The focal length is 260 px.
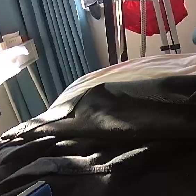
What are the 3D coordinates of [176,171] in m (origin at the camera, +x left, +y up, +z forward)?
(-0.085, -0.079, 0.264)

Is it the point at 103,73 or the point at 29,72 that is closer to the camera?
the point at 103,73

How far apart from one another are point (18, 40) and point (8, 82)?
0.40 metres

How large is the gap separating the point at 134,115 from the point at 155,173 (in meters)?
0.07

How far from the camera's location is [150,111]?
0.980 ft

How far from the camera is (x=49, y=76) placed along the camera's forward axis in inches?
79.55

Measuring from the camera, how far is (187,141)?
276mm

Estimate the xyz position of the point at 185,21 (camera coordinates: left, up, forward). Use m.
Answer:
(-0.615, 0.567, 1.757)

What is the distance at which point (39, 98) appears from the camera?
2.07 m

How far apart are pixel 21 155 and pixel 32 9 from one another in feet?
5.76

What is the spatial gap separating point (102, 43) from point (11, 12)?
0.77m

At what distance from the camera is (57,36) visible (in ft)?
6.24

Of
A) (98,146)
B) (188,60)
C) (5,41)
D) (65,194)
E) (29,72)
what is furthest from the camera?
(29,72)

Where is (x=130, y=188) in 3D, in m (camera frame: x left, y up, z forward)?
(-0.033, -0.094, 0.258)

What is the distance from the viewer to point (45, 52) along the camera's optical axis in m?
1.96

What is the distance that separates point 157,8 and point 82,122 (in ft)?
3.70

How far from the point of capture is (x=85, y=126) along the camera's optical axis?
33.5 cm

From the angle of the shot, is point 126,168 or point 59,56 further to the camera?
point 59,56

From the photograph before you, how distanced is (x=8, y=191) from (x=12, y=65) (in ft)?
4.75

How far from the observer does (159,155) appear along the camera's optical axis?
280 millimetres

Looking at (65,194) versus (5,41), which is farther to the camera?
(5,41)

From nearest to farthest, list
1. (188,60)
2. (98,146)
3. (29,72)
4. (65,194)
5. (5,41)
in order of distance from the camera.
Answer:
(65,194) < (98,146) < (188,60) < (5,41) < (29,72)

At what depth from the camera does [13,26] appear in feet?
6.42
